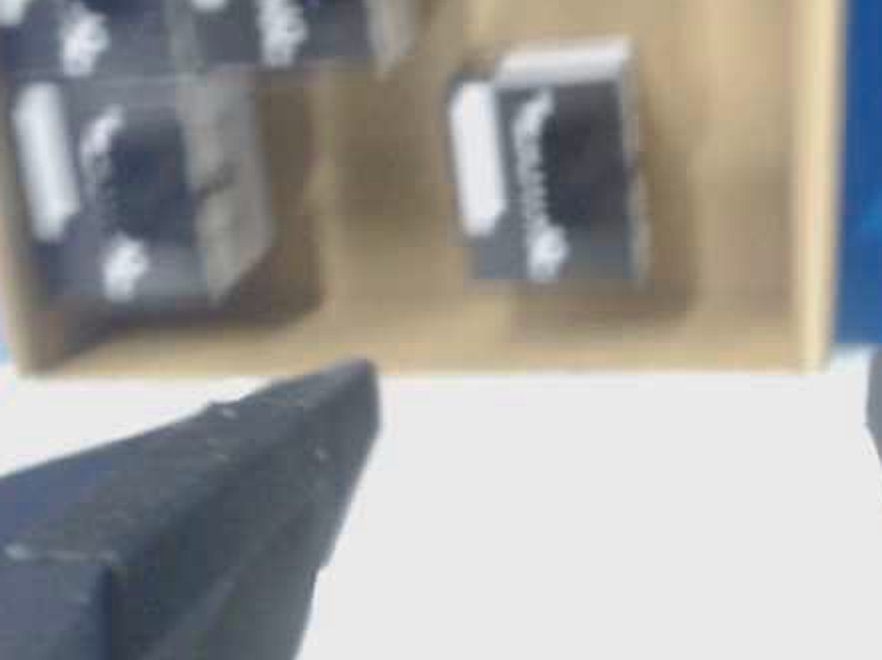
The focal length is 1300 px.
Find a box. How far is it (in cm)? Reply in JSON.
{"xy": [140, 172], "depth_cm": 34.6}
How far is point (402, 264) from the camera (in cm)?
40.7
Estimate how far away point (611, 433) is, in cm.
42.4
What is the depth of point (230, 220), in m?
0.367
